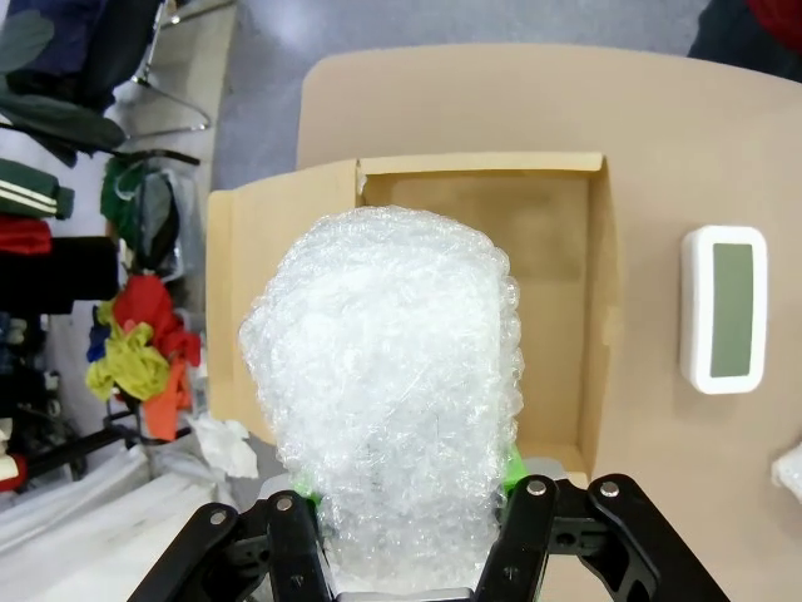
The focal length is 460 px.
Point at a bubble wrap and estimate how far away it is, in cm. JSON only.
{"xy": [380, 337], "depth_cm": 9.6}
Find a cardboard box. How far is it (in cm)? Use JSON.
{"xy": [541, 203], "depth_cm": 38.0}
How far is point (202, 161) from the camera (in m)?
1.483
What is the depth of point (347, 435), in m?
0.100
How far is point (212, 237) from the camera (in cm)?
42.9
